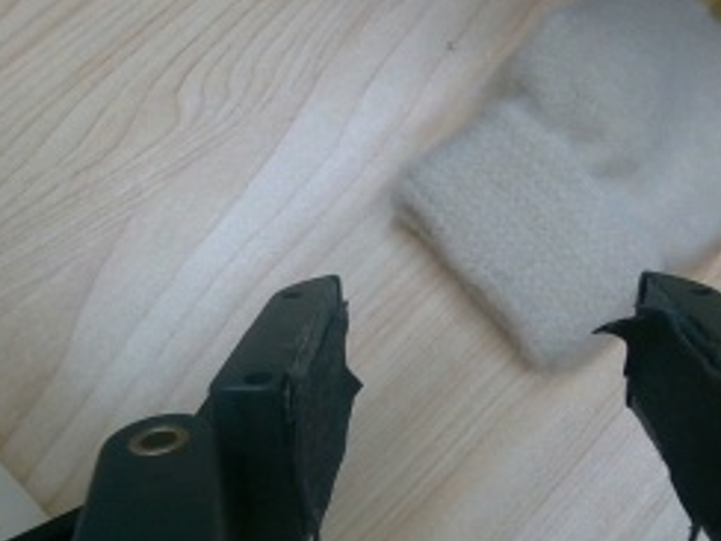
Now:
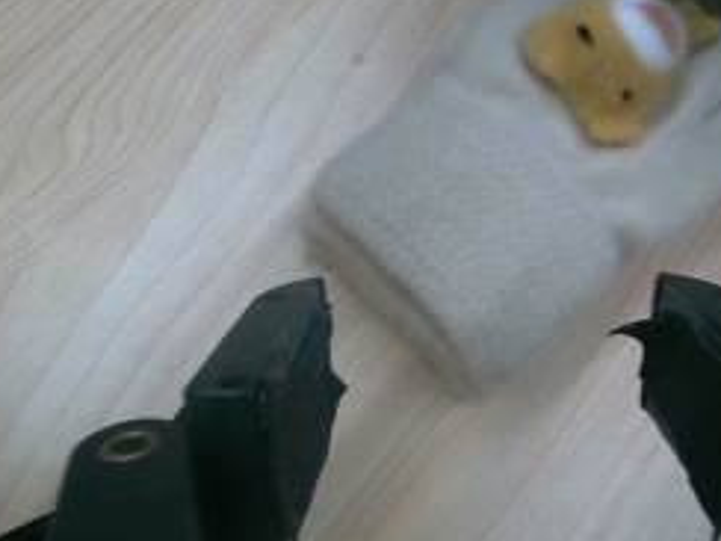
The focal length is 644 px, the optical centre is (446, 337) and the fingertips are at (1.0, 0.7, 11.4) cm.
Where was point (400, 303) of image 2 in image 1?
[468, 282]
